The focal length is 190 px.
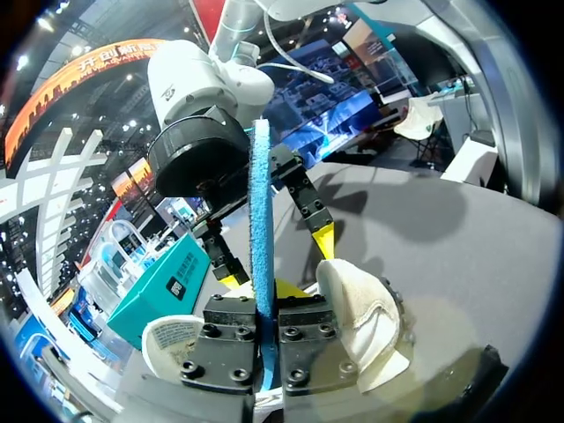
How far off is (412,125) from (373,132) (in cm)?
185.4

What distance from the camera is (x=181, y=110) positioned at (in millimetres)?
154

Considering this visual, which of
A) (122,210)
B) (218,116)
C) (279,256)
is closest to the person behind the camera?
(218,116)

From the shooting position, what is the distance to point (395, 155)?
2.02 metres

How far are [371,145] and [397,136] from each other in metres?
0.51

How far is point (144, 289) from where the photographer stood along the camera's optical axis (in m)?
0.31

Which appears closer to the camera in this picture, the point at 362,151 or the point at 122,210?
the point at 362,151

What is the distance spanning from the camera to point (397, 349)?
89 millimetres

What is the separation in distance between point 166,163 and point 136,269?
5.19m

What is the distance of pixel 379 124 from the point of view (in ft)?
9.52

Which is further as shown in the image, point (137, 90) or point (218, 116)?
point (137, 90)

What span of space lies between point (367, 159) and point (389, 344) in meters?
2.91

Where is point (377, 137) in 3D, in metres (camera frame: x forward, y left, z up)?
(2.830, -1.842, 1.339)

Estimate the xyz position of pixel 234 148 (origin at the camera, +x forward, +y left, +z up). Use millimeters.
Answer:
(129, 30, 46)

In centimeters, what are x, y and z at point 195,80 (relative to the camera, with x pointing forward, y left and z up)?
(15.0, 8.6, 14.0)

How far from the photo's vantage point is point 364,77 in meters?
3.02

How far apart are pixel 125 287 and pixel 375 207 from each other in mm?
5622

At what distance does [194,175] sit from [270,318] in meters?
0.11

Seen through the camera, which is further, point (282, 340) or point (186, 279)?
point (186, 279)

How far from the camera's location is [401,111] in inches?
100.22

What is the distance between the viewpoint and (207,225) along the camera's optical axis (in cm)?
18.5

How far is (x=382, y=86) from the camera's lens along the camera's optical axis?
9.787 ft

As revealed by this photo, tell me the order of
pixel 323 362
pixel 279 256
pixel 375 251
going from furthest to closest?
pixel 279 256, pixel 375 251, pixel 323 362
